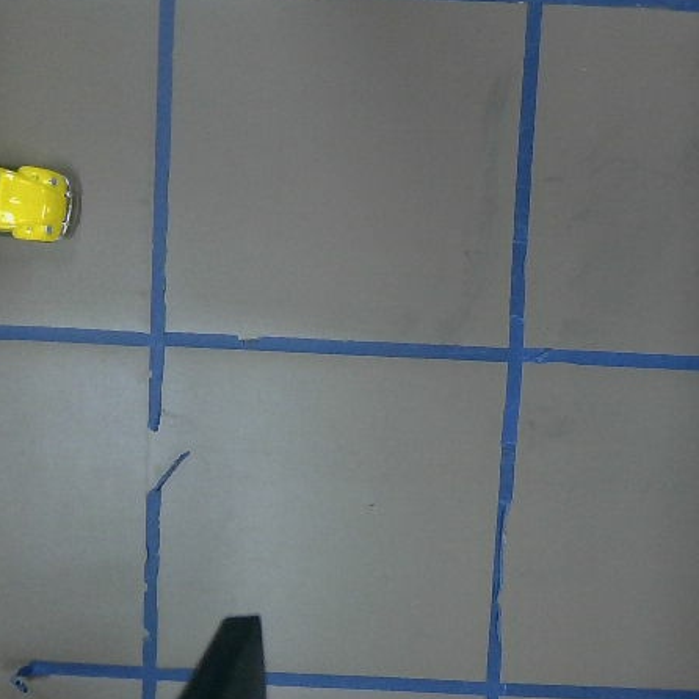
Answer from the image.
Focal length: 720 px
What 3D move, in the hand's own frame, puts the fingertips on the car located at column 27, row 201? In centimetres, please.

Left 27.0cm, up 13.5cm, forward 32.0cm.

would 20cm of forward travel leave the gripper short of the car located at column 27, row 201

Yep.

